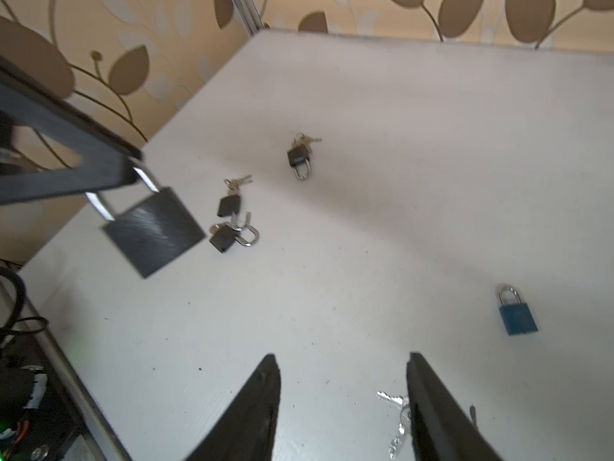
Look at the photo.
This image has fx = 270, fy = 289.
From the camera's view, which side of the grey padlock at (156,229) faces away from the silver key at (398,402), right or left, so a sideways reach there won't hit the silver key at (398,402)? left
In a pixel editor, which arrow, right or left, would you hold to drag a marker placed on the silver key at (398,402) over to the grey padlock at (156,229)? left
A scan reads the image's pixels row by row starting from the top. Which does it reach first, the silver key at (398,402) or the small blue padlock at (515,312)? the small blue padlock
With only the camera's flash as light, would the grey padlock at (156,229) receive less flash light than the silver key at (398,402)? no
